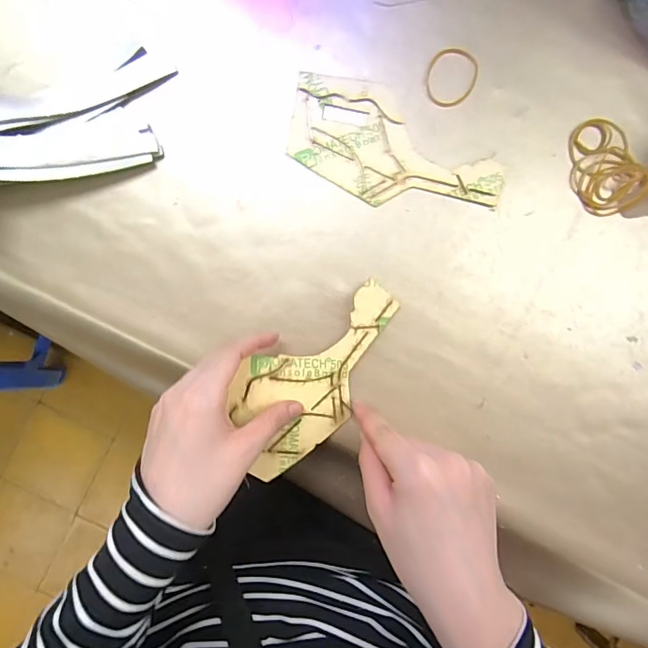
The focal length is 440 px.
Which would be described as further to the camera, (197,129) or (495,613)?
(197,129)

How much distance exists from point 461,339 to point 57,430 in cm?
105.7

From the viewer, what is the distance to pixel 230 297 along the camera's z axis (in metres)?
0.34

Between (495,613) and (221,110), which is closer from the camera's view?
(495,613)

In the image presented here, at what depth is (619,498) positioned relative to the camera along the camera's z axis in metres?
0.34

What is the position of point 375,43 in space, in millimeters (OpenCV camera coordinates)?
(39, -211, 333)

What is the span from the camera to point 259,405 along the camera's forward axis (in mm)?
320

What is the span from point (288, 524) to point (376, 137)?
34.1cm

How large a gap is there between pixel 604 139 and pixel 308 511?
0.40m

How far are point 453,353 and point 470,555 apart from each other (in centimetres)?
14.1

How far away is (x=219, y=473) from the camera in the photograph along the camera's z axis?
0.27 m

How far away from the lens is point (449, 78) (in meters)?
0.34

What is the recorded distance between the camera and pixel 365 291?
1.078 ft

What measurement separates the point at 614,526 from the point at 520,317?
6.85 inches

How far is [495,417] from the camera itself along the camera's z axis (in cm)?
34.1

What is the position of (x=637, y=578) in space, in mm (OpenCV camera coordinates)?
(243, 197, 345)

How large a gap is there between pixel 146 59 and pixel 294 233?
17.3cm

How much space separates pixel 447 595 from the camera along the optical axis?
0.25 meters

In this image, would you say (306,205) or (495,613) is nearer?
(495,613)

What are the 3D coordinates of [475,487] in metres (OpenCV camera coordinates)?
(0.090, 0.097, 0.264)

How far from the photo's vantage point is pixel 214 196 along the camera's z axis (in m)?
0.34
